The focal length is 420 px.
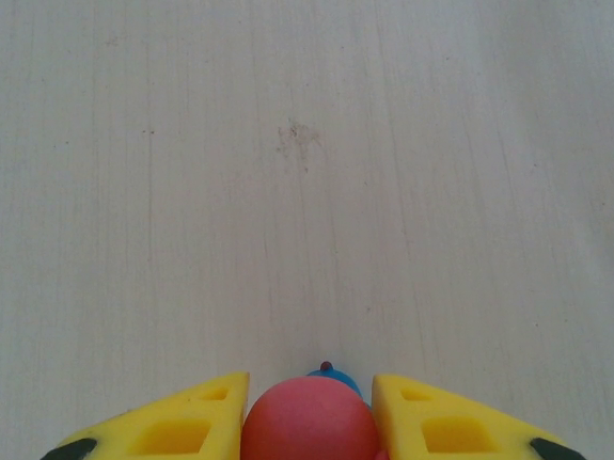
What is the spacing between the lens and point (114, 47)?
14.9 cm

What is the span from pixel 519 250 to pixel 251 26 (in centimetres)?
11.2

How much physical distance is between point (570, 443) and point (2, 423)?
16.4 cm

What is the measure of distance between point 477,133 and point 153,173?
0.103 m

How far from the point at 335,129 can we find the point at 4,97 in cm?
12.0

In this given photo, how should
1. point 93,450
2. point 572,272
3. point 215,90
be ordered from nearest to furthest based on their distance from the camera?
point 93,450 < point 572,272 < point 215,90

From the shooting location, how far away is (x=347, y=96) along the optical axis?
134 millimetres

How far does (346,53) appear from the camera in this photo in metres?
0.137

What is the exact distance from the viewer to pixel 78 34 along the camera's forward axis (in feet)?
0.500

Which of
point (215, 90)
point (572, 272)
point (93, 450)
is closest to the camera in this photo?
point (93, 450)

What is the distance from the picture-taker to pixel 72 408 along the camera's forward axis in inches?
4.99

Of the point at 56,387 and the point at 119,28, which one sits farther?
the point at 119,28

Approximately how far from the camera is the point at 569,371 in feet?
0.363

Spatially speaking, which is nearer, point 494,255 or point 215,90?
point 494,255

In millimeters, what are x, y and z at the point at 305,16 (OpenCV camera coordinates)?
(0, -72, 142)

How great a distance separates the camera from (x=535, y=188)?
12.1 cm

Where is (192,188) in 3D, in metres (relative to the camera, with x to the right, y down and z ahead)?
(-0.037, -0.013, 0.135)

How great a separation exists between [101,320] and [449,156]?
0.118 m

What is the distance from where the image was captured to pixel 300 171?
131 mm

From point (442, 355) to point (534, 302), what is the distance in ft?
0.097

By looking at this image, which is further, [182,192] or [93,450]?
[182,192]

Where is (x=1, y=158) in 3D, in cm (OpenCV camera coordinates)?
(-10.7, -2.5, 14.7)

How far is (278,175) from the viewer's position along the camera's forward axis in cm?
13.2
